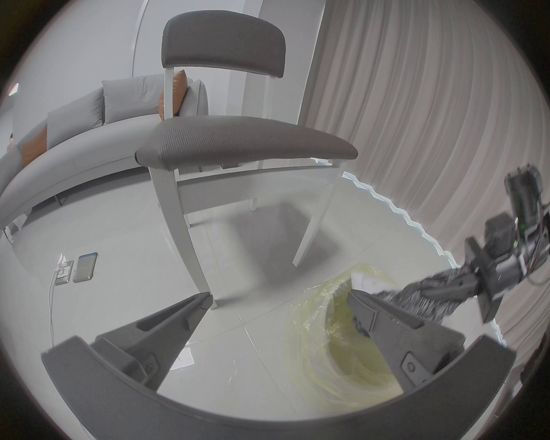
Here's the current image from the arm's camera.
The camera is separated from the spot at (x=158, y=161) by 108 millimeters.
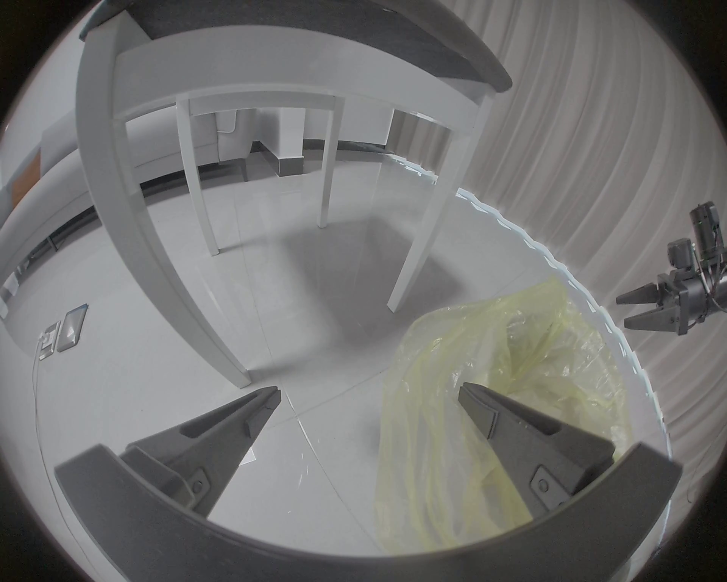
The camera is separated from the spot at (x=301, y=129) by 770 millimeters.
